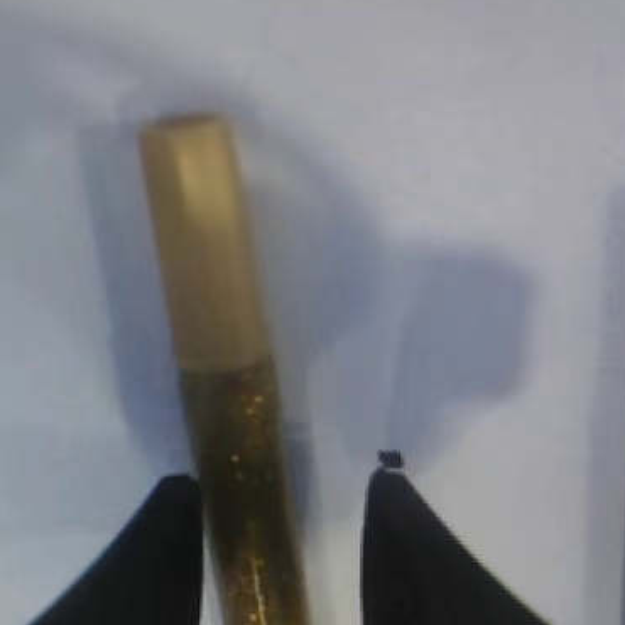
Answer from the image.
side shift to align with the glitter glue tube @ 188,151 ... left by 1.2 centimetres
